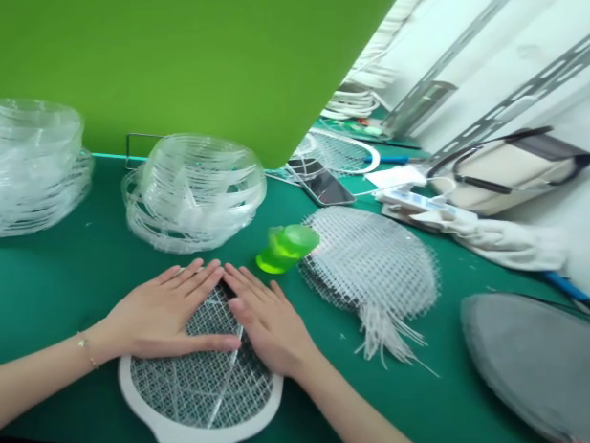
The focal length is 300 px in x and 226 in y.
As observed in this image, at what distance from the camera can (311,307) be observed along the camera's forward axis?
0.442 meters

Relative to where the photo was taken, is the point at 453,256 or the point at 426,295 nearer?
the point at 426,295

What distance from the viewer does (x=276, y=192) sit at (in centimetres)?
63.3

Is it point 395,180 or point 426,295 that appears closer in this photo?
point 426,295

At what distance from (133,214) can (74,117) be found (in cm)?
21.0

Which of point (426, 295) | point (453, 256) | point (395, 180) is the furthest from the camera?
point (395, 180)

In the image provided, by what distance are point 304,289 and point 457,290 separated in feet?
0.790

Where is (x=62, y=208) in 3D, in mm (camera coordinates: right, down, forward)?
(-319, -25, 344)

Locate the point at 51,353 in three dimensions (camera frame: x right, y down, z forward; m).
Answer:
(-0.207, 0.159, 0.212)

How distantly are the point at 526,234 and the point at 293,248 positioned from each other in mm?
468

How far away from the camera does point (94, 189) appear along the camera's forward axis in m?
0.416

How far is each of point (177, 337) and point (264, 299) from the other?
4.89 inches

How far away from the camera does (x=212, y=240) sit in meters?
0.405

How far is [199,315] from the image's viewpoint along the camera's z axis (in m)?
0.344

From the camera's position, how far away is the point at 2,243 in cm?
30.8

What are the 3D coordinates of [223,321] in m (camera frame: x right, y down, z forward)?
(-0.081, 0.155, 0.353)

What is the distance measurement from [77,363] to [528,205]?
81.1 centimetres

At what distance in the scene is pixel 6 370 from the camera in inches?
7.22

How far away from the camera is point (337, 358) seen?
40.3 cm

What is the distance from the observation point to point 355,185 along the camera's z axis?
70.7 centimetres

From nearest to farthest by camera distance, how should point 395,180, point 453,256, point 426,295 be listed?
1. point 426,295
2. point 453,256
3. point 395,180

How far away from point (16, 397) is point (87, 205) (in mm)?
321
